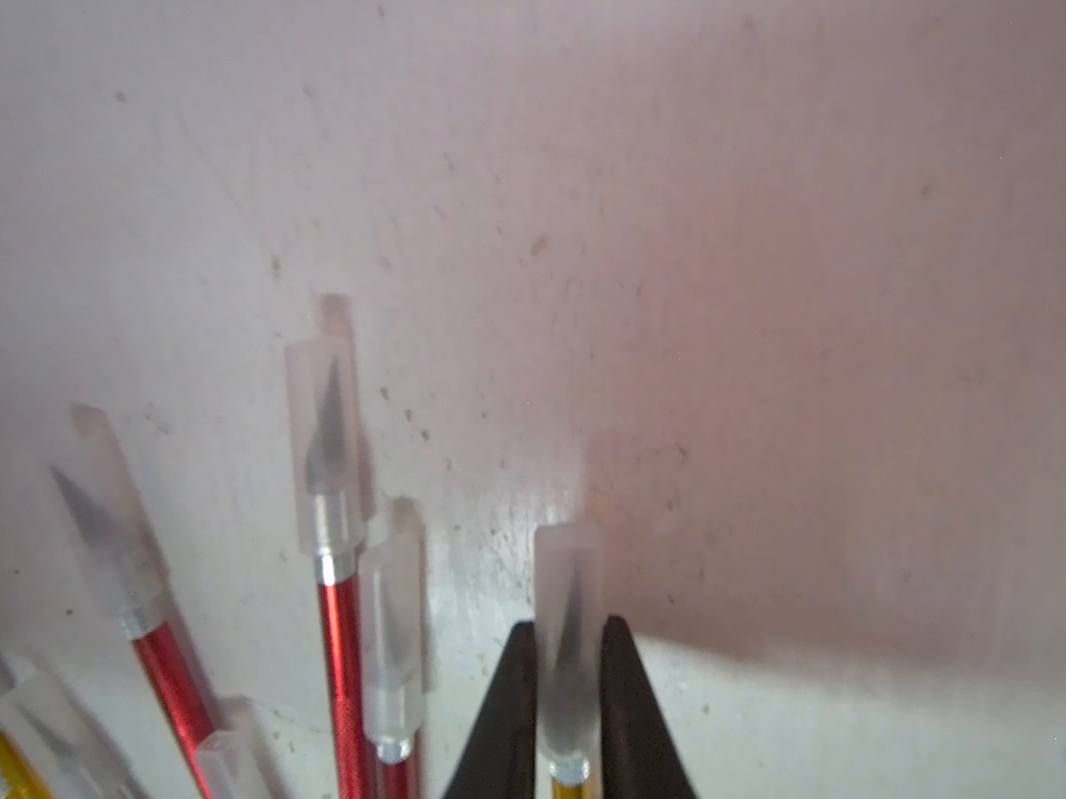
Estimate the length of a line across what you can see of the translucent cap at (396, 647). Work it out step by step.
Actual size ≈ 1.3 cm
Endpoints: (361, 649), (421, 647)
Size in pixels = √((421 − 361)² + (649 − 647)²) = 60 px
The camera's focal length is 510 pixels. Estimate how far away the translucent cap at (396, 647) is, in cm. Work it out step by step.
Depth = focal length × actual size / size in pixels = 510 × 1.3 / 60 = 11.1 cm
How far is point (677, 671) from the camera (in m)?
0.104
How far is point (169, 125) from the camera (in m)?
0.104
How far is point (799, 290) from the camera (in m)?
0.083
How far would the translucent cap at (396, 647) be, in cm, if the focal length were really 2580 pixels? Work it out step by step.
Depth = focal length × actual size / size in pixels = 2580 × 1.3 / 60 = 55.9 cm
